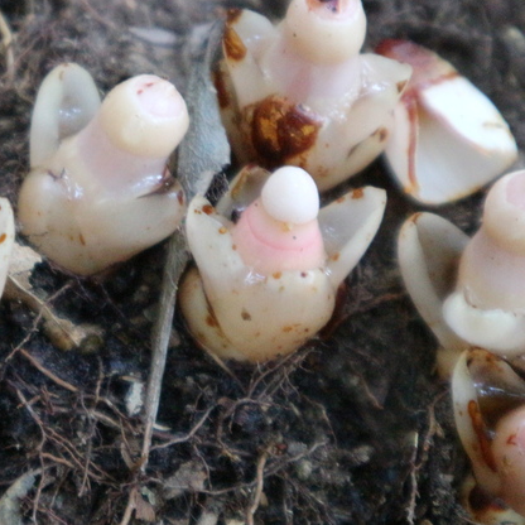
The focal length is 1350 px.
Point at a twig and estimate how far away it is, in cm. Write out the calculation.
Pixel: (194, 181)
Edges: (141, 472), (217, 25)
Size in pixels = sqrt((217 - 141)**2 + (472 - 25)**2) = 453 px
Real size ~ 6.0 cm
Distance = focal length * real size / size in pixels = 1350 * 6.0 / 453 = 17.9 cm
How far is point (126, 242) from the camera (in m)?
0.17
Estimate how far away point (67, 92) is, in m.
0.17
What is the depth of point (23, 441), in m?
0.16
